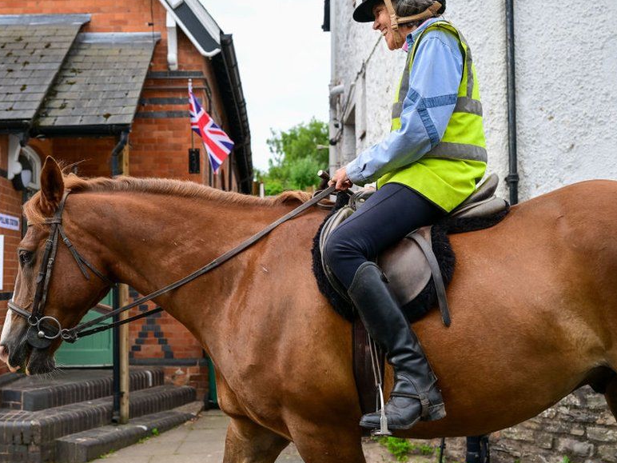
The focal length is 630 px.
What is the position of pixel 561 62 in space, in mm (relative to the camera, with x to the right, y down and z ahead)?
(2326, -1552, 5891)

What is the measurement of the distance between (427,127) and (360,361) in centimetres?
109

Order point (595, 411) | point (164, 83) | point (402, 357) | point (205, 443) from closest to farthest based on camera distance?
point (402, 357)
point (595, 411)
point (205, 443)
point (164, 83)

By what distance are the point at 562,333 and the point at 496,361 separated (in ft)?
0.98

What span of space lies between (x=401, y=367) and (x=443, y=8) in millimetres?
1739

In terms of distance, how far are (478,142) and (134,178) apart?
73.2 inches

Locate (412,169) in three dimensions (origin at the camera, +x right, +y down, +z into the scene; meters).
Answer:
(0.48, -0.28, 2.91)

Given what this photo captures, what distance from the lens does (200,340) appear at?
3.23m

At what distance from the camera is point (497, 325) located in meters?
2.71

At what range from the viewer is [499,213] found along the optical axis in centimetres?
298

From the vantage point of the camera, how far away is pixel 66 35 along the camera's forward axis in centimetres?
897

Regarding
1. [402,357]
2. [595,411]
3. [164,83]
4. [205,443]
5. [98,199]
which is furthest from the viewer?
[164,83]

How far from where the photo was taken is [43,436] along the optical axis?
6290 mm

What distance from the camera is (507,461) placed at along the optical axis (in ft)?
18.7

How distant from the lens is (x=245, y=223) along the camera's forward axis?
10.7ft

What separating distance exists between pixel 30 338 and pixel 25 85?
17.7ft

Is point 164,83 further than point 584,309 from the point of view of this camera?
Yes

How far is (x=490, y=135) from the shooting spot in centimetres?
591

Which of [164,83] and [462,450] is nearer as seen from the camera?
[462,450]

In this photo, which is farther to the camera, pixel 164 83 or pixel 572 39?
pixel 164 83

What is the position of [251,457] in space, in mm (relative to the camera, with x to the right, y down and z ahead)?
(-293, 1157, 3167)

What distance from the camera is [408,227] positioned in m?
2.86

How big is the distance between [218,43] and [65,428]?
589 centimetres
